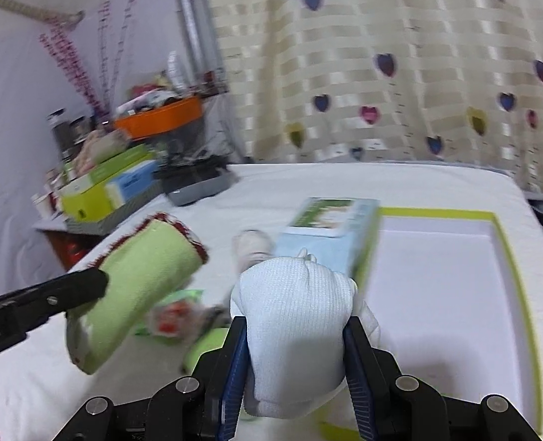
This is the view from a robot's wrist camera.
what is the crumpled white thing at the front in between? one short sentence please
it's between the black fingers of the gripper.
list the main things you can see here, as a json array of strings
["black gripper fingers", "crumpled white object", "white board with a green edge", "white table", "curtain with colored hearts", "orange container", "green and white boxes"]
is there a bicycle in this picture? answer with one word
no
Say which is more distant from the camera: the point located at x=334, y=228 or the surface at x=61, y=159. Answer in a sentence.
Comparing how far the point located at x=334, y=228 and the surface at x=61, y=159 are from the camera, the farther is the surface at x=61, y=159.
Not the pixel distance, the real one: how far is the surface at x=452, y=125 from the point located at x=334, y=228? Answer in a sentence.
The vector from the surface at x=452, y=125 to the point located at x=334, y=228 has a length of 56.7 centimeters.
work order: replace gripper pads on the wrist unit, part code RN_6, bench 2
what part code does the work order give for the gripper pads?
part code RN_6
